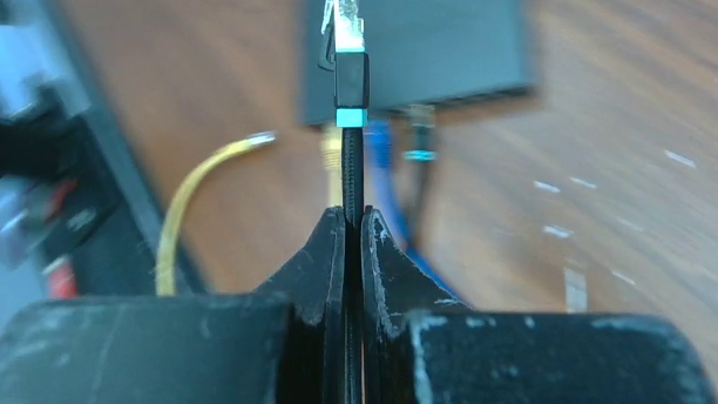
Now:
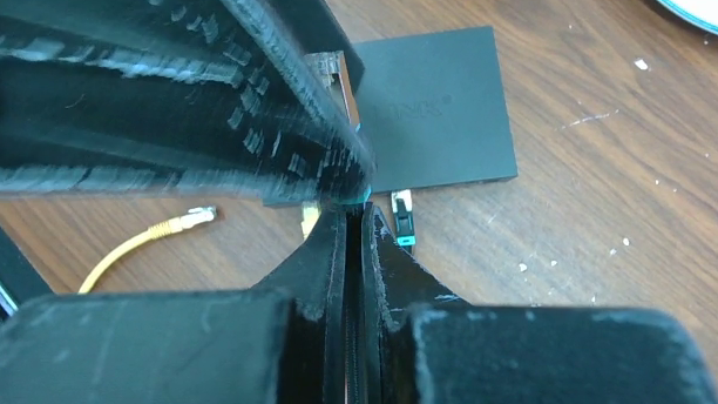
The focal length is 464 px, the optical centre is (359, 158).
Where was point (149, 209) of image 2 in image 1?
[233, 135]
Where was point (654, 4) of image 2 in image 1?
out of view
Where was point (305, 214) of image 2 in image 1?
[337, 132]
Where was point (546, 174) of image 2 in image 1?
[577, 84]
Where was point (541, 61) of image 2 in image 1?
out of view
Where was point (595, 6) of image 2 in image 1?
out of view
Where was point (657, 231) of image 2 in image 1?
out of view
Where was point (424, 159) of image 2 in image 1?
[435, 72]
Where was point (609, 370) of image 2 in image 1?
on the gripper
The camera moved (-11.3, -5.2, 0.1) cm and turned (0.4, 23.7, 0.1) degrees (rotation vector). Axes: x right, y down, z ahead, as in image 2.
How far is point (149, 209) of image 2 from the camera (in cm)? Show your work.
Match in image 1: (233, 135)
Lens distortion: small
With the camera's turn undone = (233, 135) rotated by (-0.4, -23.7, -0.1) degrees = (-15, 134)
Disparity in x = -15 - 149 = -164 px
Pixels from centre = -15 - 359 = -374 px
Depth = (focal length · move right - pixels from centre · move ahead) / disparity = (464 · (-11.3) - (-374) · 0.1) / (-164) = (-5243.2 - (-37.4)) / (-164) = -5205.8 / (-164) = 31.7 cm
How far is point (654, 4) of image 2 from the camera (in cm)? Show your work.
Match in image 1: out of view, so can't triangulate
Depth by eye ≈ 31.7 cm
